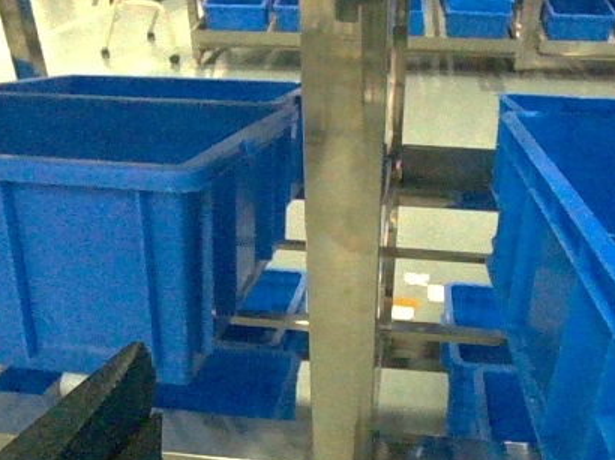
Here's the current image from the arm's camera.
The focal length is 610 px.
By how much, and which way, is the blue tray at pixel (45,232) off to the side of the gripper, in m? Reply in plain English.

I need to move sideways to line up with the blue tray at pixel (45,232), and the move is 0.227 m left.

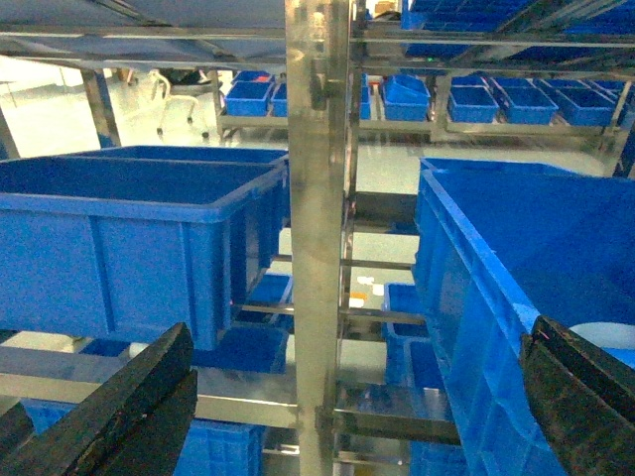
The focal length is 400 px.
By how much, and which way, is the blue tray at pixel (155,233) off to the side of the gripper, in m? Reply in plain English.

I need to move sideways to line up with the blue tray at pixel (155,233), and the move is 0.184 m left.

